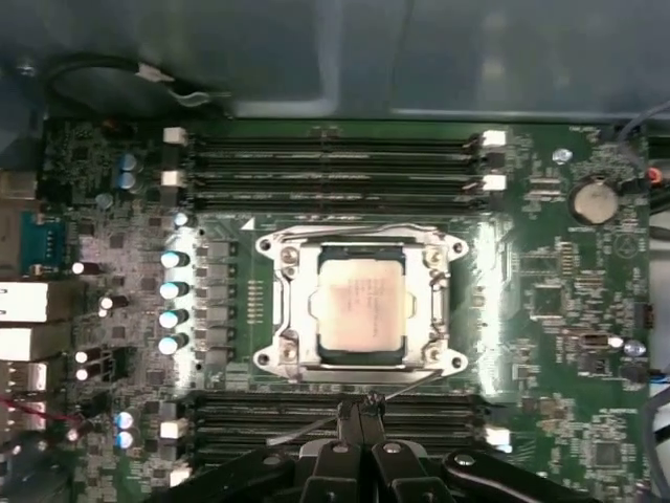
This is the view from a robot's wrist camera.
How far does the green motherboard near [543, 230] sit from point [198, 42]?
176mm
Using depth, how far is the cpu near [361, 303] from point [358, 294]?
4mm
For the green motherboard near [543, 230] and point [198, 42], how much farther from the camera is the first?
61mm
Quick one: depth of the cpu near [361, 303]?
198mm
